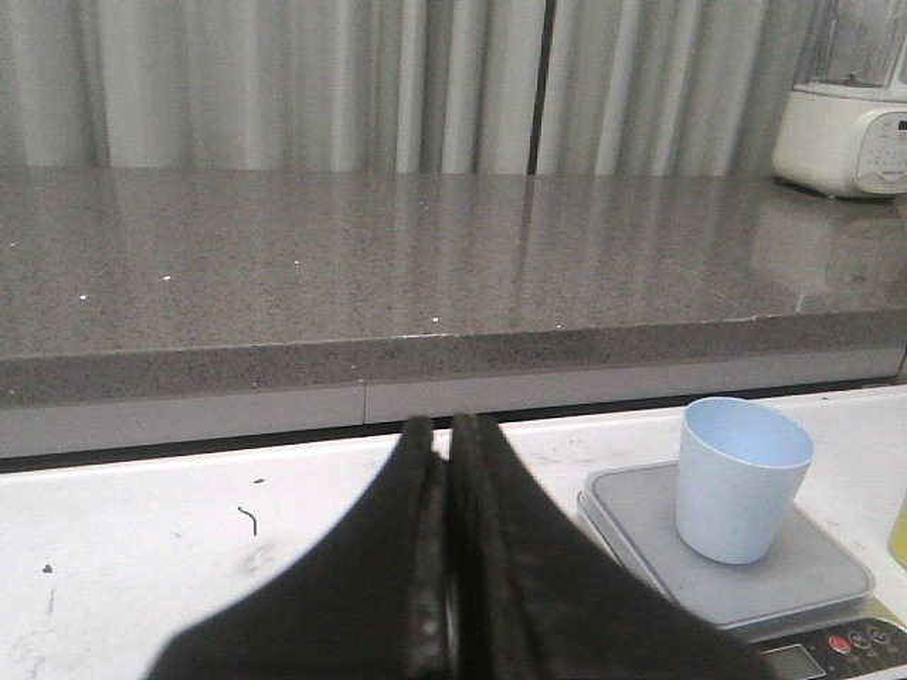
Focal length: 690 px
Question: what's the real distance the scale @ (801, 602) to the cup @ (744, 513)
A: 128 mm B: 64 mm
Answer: B: 64 mm

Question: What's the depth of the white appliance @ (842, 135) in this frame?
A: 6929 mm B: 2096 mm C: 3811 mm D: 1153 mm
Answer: D: 1153 mm

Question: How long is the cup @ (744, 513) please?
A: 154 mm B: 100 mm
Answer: B: 100 mm

